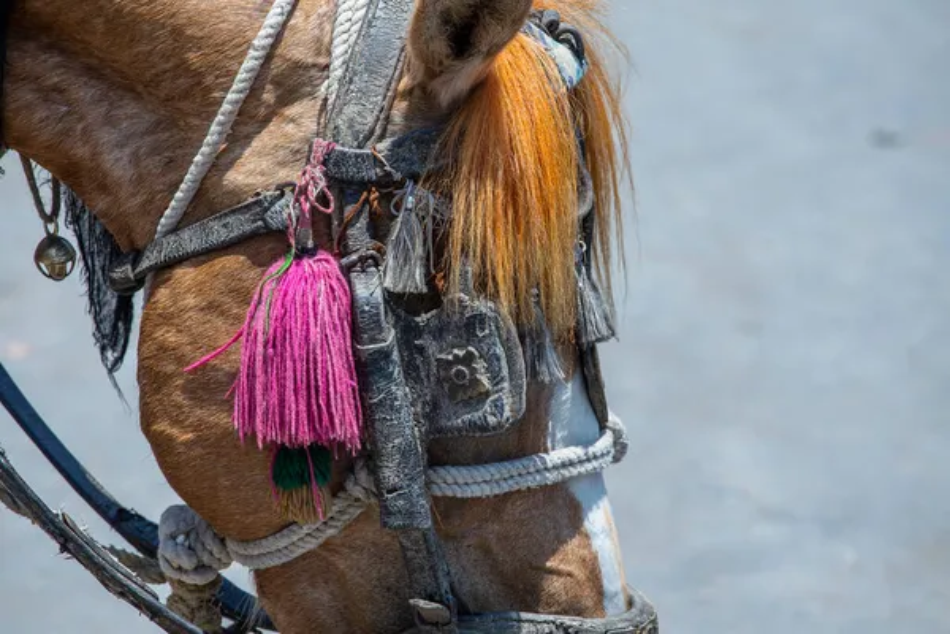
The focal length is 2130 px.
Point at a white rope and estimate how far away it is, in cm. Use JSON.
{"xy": [295, 541], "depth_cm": 128.8}
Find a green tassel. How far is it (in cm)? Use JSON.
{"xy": [303, 482], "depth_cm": 125.4}
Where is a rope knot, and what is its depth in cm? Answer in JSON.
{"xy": [190, 547], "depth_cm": 135.2}
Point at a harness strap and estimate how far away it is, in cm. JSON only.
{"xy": [274, 210], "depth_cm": 124.1}
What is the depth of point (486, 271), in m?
1.230
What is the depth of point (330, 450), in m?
1.258
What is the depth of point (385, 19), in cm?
124.8
